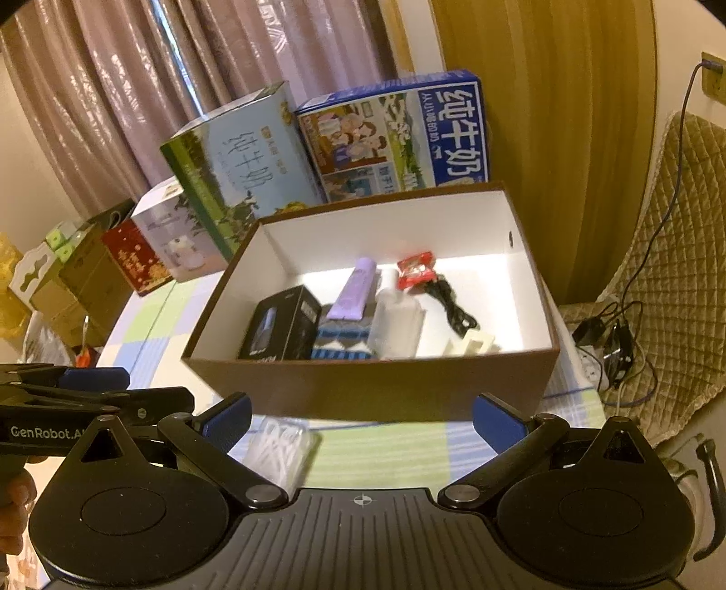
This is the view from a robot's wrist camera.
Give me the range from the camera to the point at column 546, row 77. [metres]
In camera coordinates, the point at column 546, row 77 has a depth of 0.436 metres.
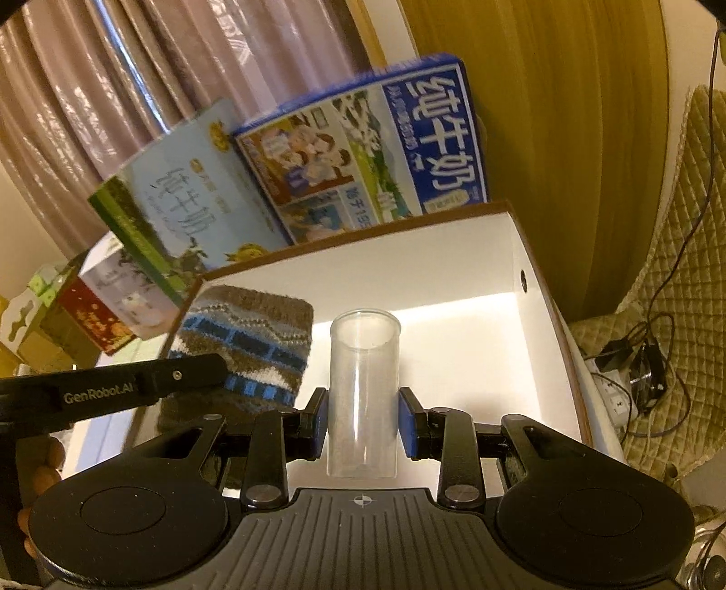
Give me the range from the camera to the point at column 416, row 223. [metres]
In camera coordinates, the point at column 416, row 223 has a depth of 0.291 metres.
